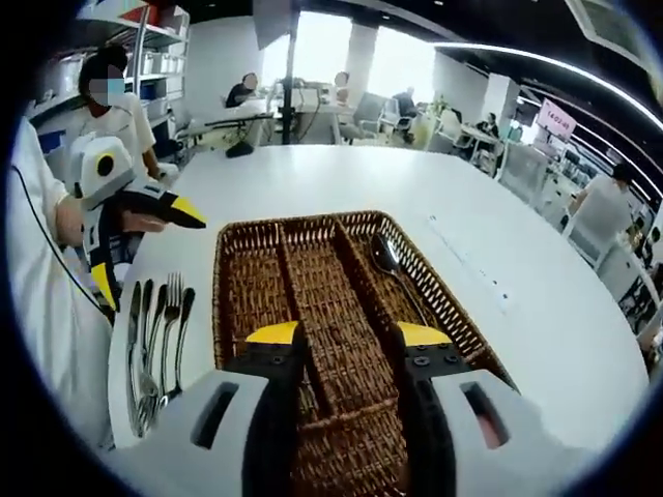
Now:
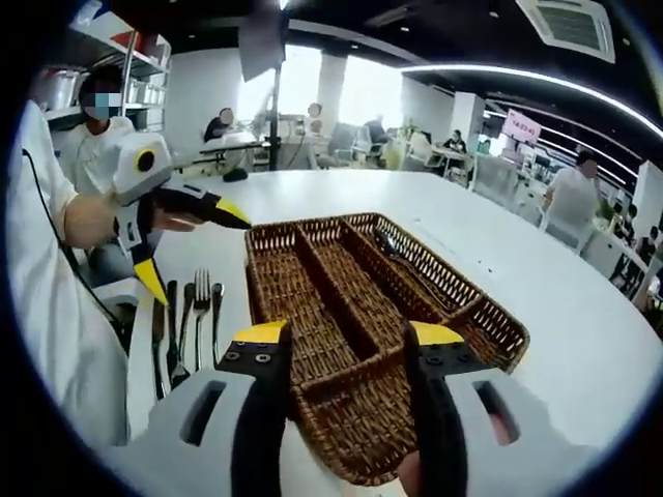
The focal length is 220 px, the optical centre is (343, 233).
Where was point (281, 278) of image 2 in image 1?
[254, 288]
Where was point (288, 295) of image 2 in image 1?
[257, 313]
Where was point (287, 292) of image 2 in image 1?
[257, 308]
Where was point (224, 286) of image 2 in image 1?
[195, 292]
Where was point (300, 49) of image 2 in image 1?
[329, 17]
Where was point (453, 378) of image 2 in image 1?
on the gripper
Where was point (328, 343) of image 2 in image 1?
hidden
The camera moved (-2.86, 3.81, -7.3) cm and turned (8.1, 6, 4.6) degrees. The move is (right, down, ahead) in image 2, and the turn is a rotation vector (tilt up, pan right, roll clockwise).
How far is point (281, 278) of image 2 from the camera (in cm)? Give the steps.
Match in image 1: (254, 288)
Lens distortion: too large to triangulate
Estimated depth ≈ 25.8 cm
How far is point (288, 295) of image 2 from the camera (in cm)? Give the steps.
Match in image 1: (257, 313)
Lens distortion: too large to triangulate
Estimated depth ≈ 24.1 cm
